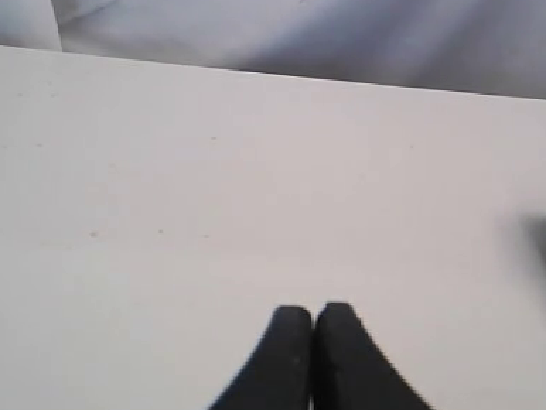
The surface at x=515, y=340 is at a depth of 38.8 cm.
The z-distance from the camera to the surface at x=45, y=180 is 50.8 cm.
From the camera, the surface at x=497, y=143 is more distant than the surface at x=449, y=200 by 7.9 cm.
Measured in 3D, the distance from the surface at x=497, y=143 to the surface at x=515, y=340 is 24.4 cm.
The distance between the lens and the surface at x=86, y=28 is 87.3 cm.
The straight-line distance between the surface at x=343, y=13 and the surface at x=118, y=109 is 34.2 cm.
